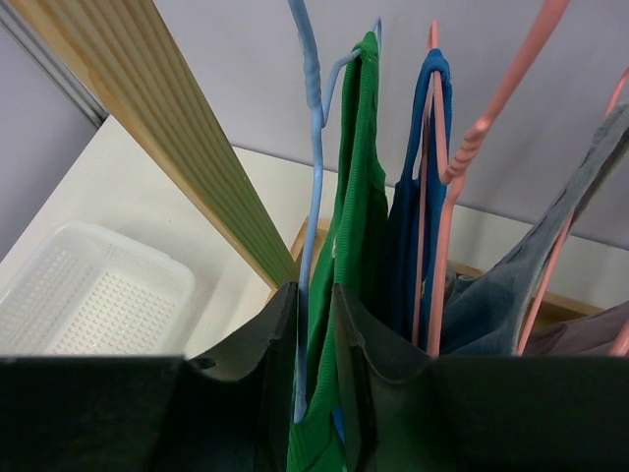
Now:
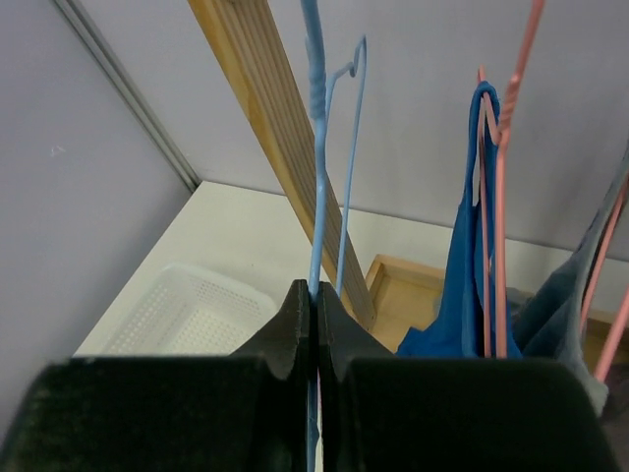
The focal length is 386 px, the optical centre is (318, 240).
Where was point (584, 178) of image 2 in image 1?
[527, 148]
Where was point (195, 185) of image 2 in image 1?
[100, 119]
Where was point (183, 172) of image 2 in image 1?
[83, 103]
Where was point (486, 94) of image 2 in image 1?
[436, 74]
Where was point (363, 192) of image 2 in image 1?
[298, 142]
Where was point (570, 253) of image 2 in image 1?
[503, 218]
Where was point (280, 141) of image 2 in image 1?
[155, 127]
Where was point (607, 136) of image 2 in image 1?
[558, 108]
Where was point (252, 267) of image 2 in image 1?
[170, 224]
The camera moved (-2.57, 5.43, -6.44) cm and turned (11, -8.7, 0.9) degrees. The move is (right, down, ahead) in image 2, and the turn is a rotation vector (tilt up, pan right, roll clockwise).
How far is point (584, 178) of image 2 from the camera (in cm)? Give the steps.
In image 1: (527, 148)
Lens distortion: small
Corrected for the turn = (527, 148) rotated by (-11, 8.7, -0.9) degrees = (601, 215)
Disparity in y = 215 − 178 = 37 px
Pixels from centre = 215 − 240 = -25 px
Depth = (focal length × move down − pixels from centre × move ahead) ÷ disparity = (386 × 5.43 − (-25) × (-6.44)) ÷ 37 = (2095.98 − 161) ÷ 37 = 1934.98 ÷ 37 = 52.3 cm
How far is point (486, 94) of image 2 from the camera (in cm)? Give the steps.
In image 1: (436, 74)
Lens distortion: small
Corrected for the turn = (436, 74) rotated by (-11, 8.7, -0.9) degrees = (492, 147)
Disparity in y = 147 − 94 = 53 px
Pixels from centre = 147 − 240 = -93 px
Depth = (focal length × move down − pixels from centre × move ahead) ÷ disparity = (386 × 5.43 − (-93) × (-6.44)) ÷ 53 = (2095.98 − 598.92) ÷ 53 = 1497.06 ÷ 53 = 28.2 cm
